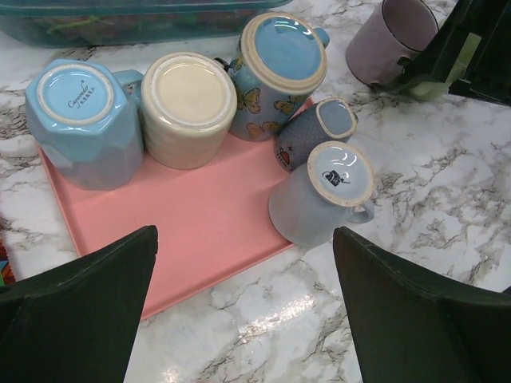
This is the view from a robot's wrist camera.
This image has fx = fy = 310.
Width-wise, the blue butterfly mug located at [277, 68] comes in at 79mm.
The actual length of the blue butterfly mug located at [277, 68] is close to 131mm.
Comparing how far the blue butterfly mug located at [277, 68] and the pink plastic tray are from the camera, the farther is the pink plastic tray.
